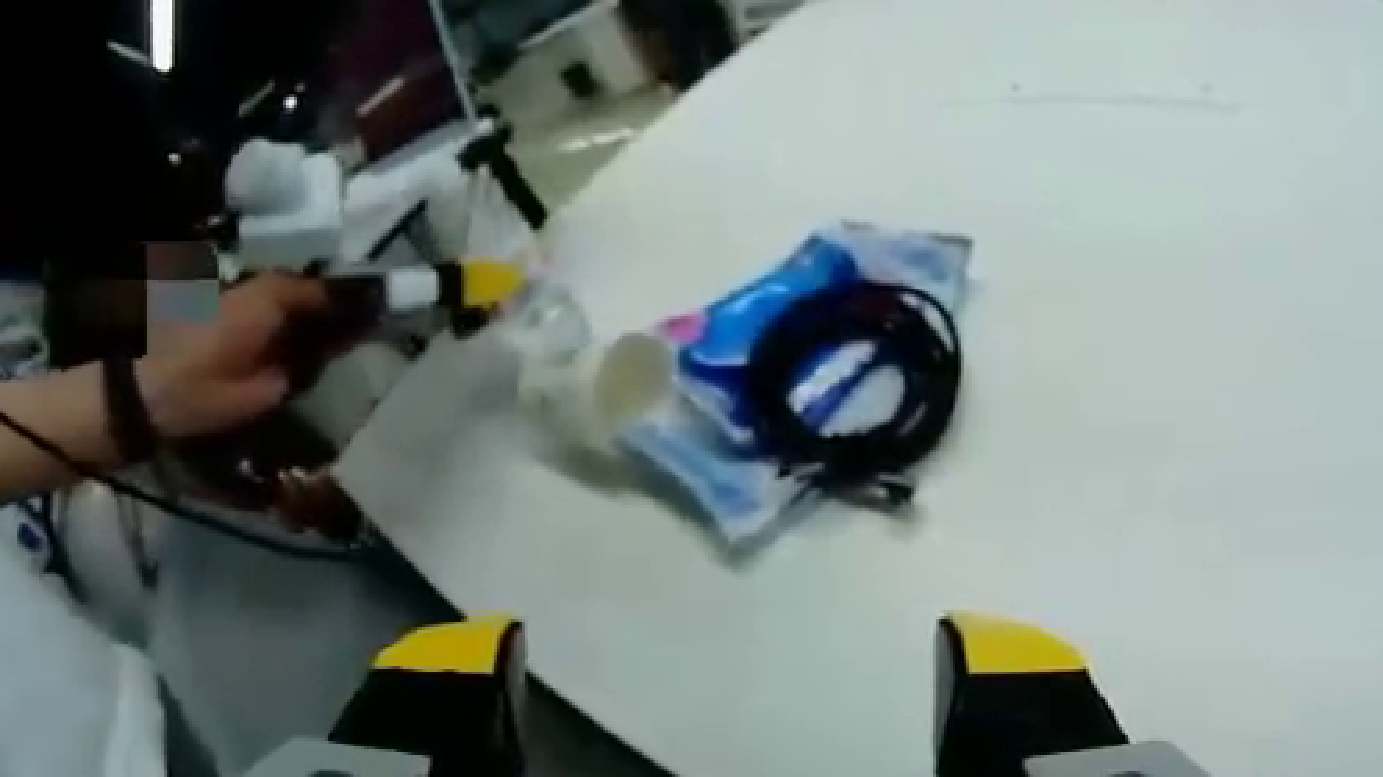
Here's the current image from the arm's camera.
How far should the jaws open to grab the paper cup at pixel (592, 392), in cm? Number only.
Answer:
5.8
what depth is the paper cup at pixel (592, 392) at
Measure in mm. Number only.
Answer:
300
